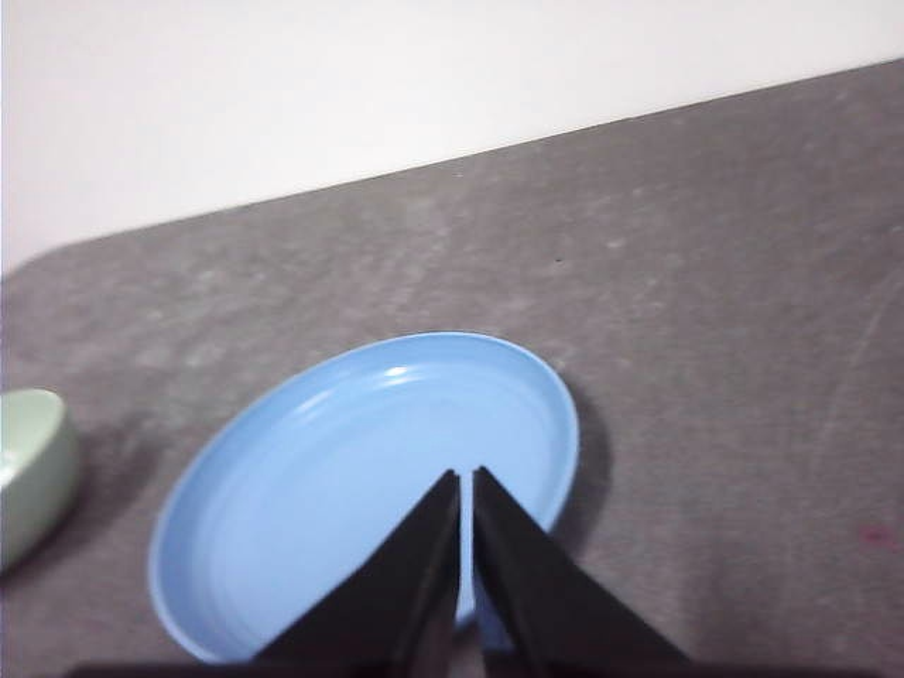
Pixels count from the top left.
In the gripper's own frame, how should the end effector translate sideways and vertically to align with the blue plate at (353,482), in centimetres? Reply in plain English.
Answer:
In the end effector's frame, pointing the fingers straight at the blue plate at (353,482) calls for a shift of 5.6 cm to the left and 11.3 cm down.
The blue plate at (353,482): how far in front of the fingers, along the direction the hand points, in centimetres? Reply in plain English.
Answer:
Along the tool axis, the blue plate at (353,482) sits beyond the tool tip by 16.9 cm.
